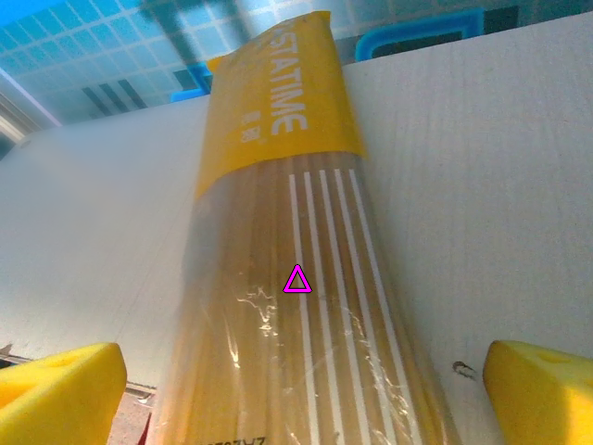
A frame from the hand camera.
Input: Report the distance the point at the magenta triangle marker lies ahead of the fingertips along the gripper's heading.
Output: 3.2 cm.
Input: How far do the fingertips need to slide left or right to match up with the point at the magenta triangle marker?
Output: 0.2 cm to the left.
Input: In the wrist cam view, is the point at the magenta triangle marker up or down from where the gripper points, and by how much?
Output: 0.4 cm up.
